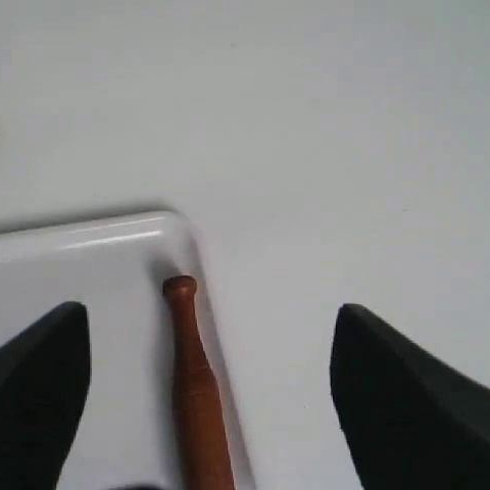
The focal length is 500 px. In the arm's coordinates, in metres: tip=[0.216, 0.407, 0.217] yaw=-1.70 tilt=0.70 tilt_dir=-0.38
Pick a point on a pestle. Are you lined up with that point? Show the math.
Pestle: at (194, 388)
Spot straight below the gripper: (126, 379)
Gap right in the image ≈ 0.041 m
Gap up in the image ≈ -0.005 m
Image right, in the arm's axes = (cos(yaw), sin(yaw)) = (cos(-1.70), sin(-1.70)) = (-0.129, -0.992)
Image up, in the arm's axes = (-sin(yaw), cos(yaw)) = (0.992, -0.129)
Move = gap right × image right + gap up × image up = 0.041 × (-0.129, -0.992) + (-0.005) × (0.992, -0.129) = (-0.010, -0.040) m
Target = tip + move = (0.216, 0.407) + (-0.010, -0.040) = (0.206, 0.367) m
Distance to move = √((-0.010)² + (-0.040)²) = 0.041 m
Lined up (within 0.02 m)? 0.041 ≥ 0.02, so no
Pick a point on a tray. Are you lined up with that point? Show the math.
Tray: at (34, 265)
Spot straight below the gripper: (126, 379)
Gap right in the image ≈ -0.068 m
Gap up in the image ≈ 0.075 m
Image right, in the arm's axes = (cos(yaw), sin(yaw)) = (cos(-1.70), sin(-1.70)) = (-0.129, -0.992)
Image up, in the arm's axes = (-sin(yaw), cos(yaw)) = (0.992, -0.129)
Move = gap right × image right + gap up × image up = -0.068 × (-0.129, -0.992) + 0.075 × (0.992, -0.129) = (0.083, 0.058) m
Target = tip + move = (0.216, 0.407) + (0.083, 0.058) = (0.299, 0.465) m
Distance to move = √(0.083² + 0.058²) = 0.101 m
Lined up (within 0.02 m)? 0.101 ≥ 0.02, so no
